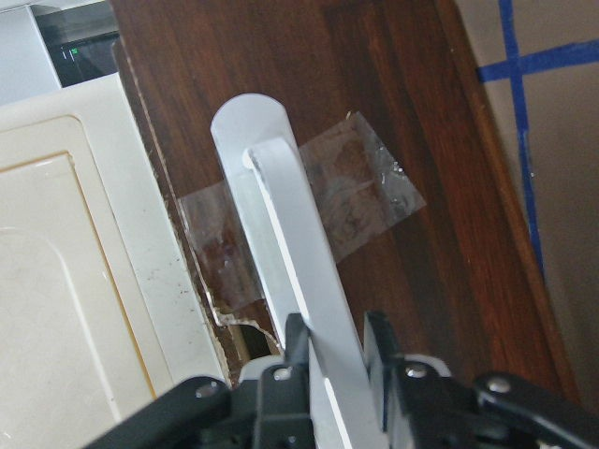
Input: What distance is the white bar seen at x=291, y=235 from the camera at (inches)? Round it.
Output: ~6 in.
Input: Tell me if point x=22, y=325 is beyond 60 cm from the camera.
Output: No.
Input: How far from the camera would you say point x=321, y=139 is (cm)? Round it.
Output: ~26 cm.
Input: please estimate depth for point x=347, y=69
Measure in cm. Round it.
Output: ~26 cm.
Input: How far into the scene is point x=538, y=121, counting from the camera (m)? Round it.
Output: ~0.24 m.
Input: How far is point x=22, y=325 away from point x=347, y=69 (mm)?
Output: ~233 mm.
